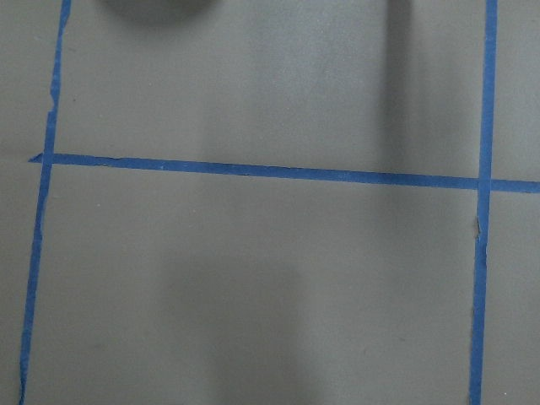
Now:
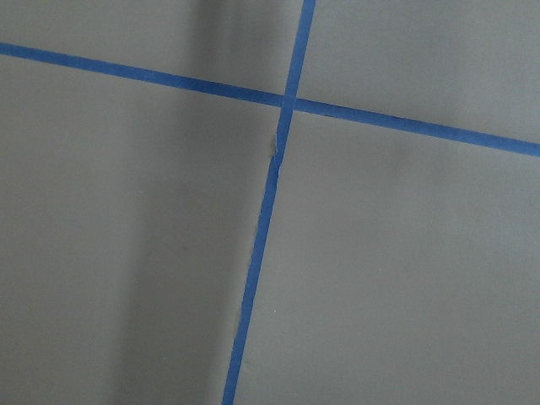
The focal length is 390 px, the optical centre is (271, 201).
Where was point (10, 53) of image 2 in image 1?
[206, 170]
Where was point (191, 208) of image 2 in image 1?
[402, 299]
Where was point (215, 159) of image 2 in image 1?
[420, 246]
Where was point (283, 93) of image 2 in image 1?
[477, 176]
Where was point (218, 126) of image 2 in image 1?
[419, 214]
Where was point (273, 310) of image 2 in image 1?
[503, 395]
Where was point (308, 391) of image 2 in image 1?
out of view
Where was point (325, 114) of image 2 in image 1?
[522, 191]
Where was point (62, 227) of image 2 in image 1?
[271, 333]
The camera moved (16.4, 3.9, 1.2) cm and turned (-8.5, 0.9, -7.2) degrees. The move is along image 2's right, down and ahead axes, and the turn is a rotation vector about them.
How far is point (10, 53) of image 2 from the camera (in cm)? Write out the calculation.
Same point in image 1: (206, 170)
Lens distortion: small
With the camera's turn undone = (206, 170) rotated by (8.5, -0.9, 7.2) degrees = (206, 102)
Parallax in x = 206 - 10 = 196 px
Pixels from centre = 206 - 271 = -65 px
Depth = (focal length * move right - pixels from centre * move ahead) / parallax = (390 * 16.4 - (-65) * 1.2) / 196 = (6396 - (-78)) / 196 = 6474 / 196 = 33.0 cm
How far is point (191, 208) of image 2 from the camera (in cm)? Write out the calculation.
Same point in image 1: (402, 299)
Lens distortion: small
With the camera's turn undone = (402, 299) rotated by (8.5, -0.9, 7.2) degrees = (382, 254)
Parallax in x = 382 - 191 = 191 px
Pixels from centre = 382 - 271 = 111 px
Depth = (focal length * move right - pixels from centre * move ahead) / parallax = (390 * 16.4 - 111 * 1.2) / 191 = (6396 - 133.2) / 191 = 6262.8 / 191 = 32.8 cm
